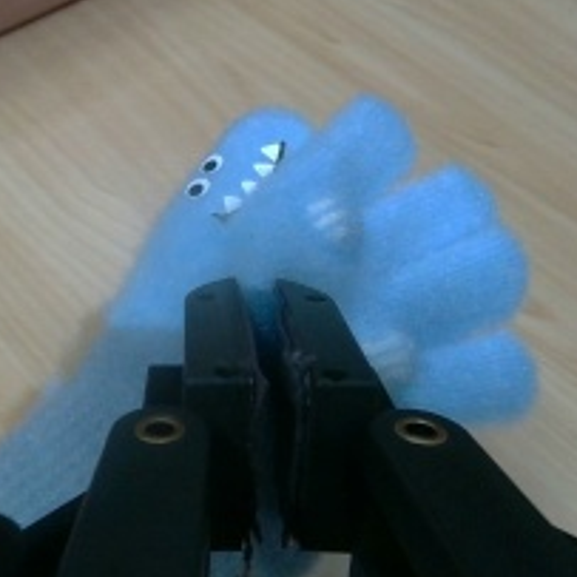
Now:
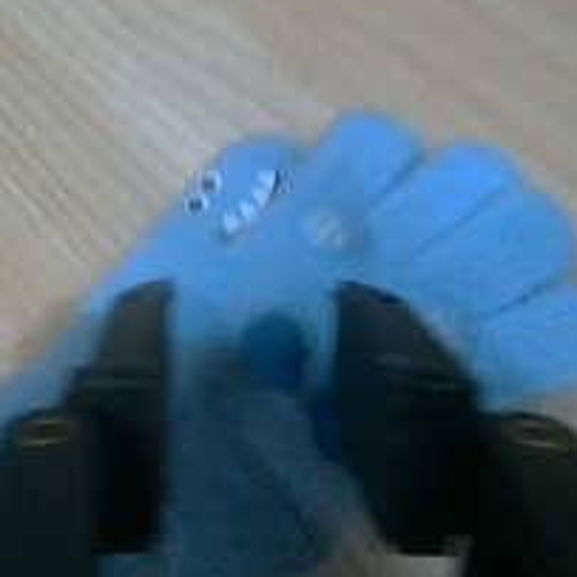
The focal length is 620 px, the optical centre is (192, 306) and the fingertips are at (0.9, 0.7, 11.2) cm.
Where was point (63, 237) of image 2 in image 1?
[14, 353]
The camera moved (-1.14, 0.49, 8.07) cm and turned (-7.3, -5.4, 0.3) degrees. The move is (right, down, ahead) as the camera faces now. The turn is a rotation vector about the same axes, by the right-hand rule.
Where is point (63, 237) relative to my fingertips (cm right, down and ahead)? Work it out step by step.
In image 1: (14, 353)
Lens distortion: small
Corrected for the turn = (14, 353) rotated by (7.3, 5.4, -0.3) degrees = (76, 274)
Parallax in y = 274 - 237 = 37 px
Pixels from centre = 274 - 306 = -32 px
Depth = (focal length × move down - pixels from centre × move ahead) / parallax = (620 × 0.49 - (-32) × 8.07) / 37 = (303.8 - (-258.24)) / 37 = 562.04 / 37 = 15.2 cm
Right of the camera = (x - centre x) × depth / focal length = (63 - 192) × 15.2 / 620 = -3.2 cm
Down from the camera = (y - centre y) × depth / focal length = (237 - 306) × 15.2 / 620 = -1.7 cm
Offset = (right, down, depth) - fingertips = (-3.2, -1.7, 15.2) - (0.9, 0.7, 11.2) = (-4.1, -2.4, 4.0) cm
Would the fingertips close on that exact spot? no
